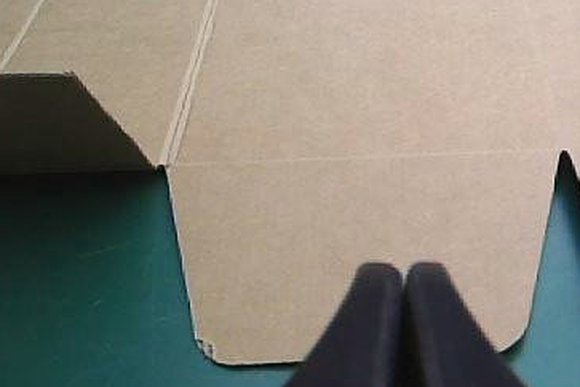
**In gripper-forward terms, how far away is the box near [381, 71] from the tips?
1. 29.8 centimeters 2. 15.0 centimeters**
1

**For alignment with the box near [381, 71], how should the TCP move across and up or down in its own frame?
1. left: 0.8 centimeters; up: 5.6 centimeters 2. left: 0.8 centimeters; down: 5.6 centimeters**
2

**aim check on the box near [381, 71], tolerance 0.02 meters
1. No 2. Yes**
1

